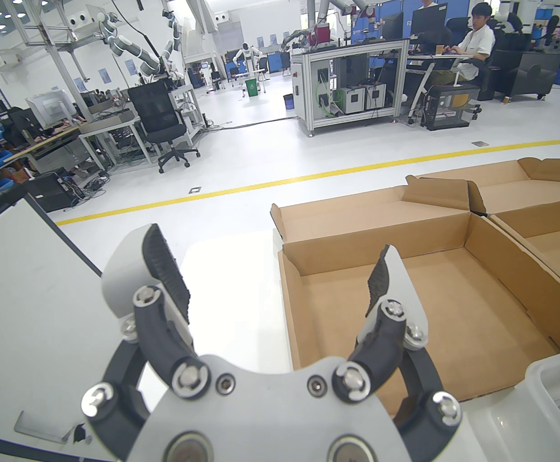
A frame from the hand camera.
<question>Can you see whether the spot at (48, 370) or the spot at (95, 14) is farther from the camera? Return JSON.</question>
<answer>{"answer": "spot at (95, 14)"}</answer>
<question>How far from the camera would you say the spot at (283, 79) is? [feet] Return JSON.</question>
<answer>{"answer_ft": 18.5}</answer>
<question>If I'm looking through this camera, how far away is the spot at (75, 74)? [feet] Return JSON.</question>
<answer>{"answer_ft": 10.7}</answer>
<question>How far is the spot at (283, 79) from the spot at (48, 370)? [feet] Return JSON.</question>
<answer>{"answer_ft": 22.4}</answer>
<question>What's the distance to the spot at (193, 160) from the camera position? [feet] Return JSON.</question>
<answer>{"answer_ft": 9.6}</answer>
